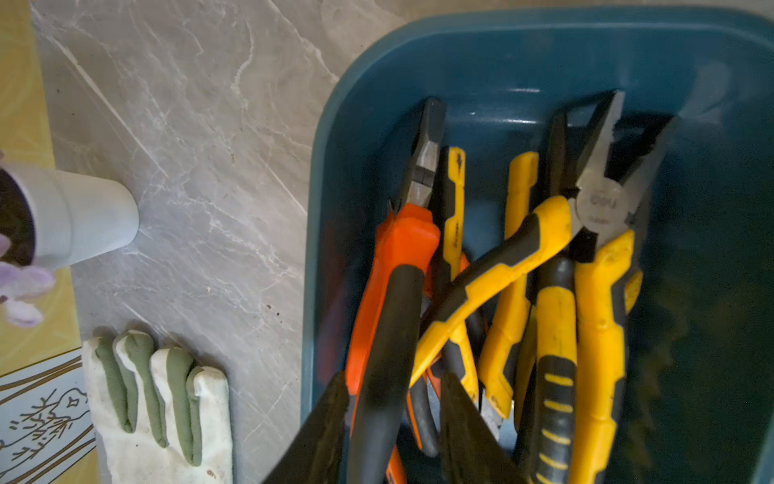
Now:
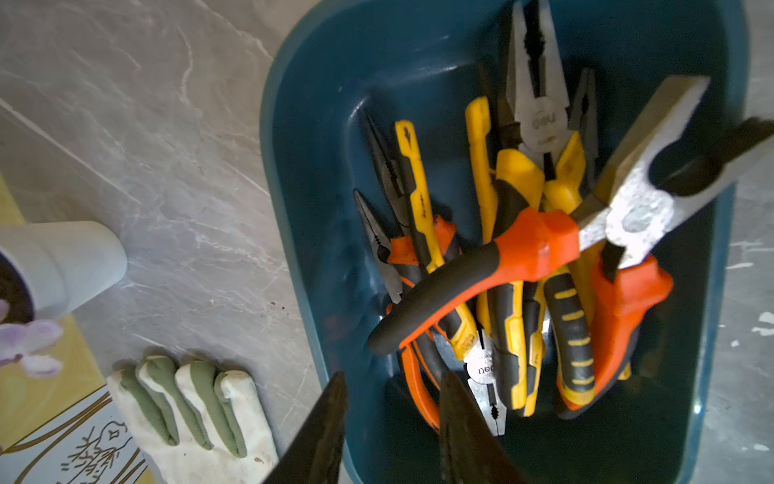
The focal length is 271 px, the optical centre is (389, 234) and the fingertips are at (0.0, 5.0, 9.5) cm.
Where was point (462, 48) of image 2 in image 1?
[536, 107]
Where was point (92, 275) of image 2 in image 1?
[100, 233]
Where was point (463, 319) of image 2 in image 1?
[467, 371]
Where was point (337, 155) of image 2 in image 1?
[380, 171]
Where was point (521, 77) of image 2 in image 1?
[598, 151]
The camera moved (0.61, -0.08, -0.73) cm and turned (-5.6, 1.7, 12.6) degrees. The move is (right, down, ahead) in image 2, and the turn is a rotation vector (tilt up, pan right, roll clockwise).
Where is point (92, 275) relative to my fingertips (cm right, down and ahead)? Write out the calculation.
Match in image 1: (100, 233)
Lens distortion: small
Corrected for the turn = (100, 233) rotated by (5.6, -1.7, -12.6) degrees = (88, 272)
Parallax in x = 88 - 92 = -4 px, too small to triangulate
Estimated depth ≈ 18.8 cm
Right of the camera ≈ -20.7 cm
Down from the camera ≈ 2.7 cm
From the fingertips = (right, down, depth) - fingertips = (-20.7, 2.7, 18.8) - (0.0, 5.0, 9.5) = (-20.7, -2.3, 9.3) cm
Is that point where the fingertips would close? no
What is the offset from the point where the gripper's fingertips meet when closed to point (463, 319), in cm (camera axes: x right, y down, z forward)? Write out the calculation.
Match in image 1: (467, 371)
Lens distortion: small
Corrected for the turn = (467, 371) rotated by (5.6, -1.7, -12.6) degrees = (479, 320)
Parallax in x = 479 - 463 = 16 px
Pixels from centre = 479 - 389 = 90 px
Depth = (focal length * move right - pixels from centre * move ahead) / parallax = (271 * 0.61 - 90 * (-0.73)) / 16 = (165.31 - (-65.7)) / 16 = 231.01 / 16 = 14.4 cm
Right of the camera ≈ 3.9 cm
Down from the camera ≈ 4.2 cm
From the fingertips = (right, down, depth) - fingertips = (3.9, 4.2, 14.4) - (0.0, 5.0, 9.5) = (3.9, -0.8, 4.9) cm
Is that point where the fingertips would close? no
